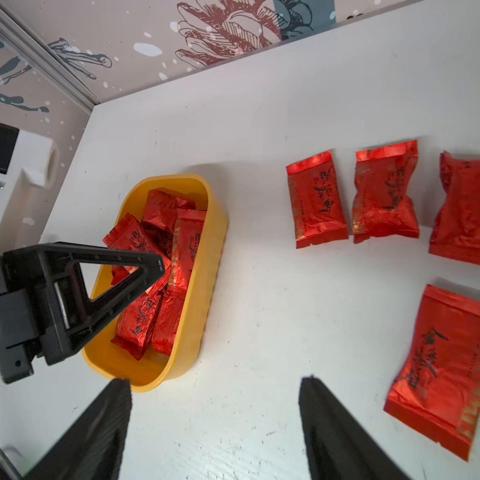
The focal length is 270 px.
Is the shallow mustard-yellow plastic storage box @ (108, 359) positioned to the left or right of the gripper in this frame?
For the shallow mustard-yellow plastic storage box @ (108, 359), it's left.
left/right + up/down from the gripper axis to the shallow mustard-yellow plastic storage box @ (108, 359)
In the tool frame, pointing the fingers straight at the shallow mustard-yellow plastic storage box @ (108, 359) calls for a shift of 135mm to the left and 197mm down.
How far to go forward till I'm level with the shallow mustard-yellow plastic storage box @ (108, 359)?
Still 181mm.
